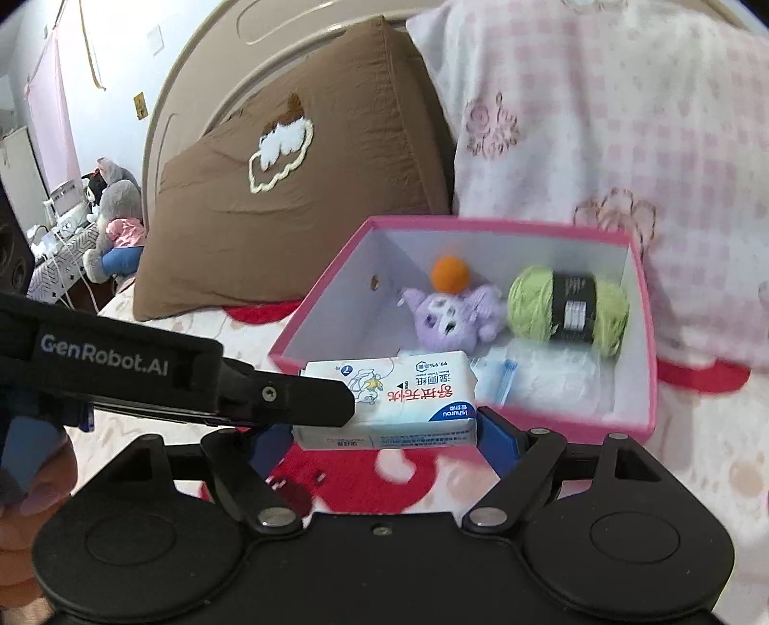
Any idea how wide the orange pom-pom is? 4.4 centimetres
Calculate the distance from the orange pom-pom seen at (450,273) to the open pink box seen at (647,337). 21.5 centimetres
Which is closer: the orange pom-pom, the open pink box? the open pink box
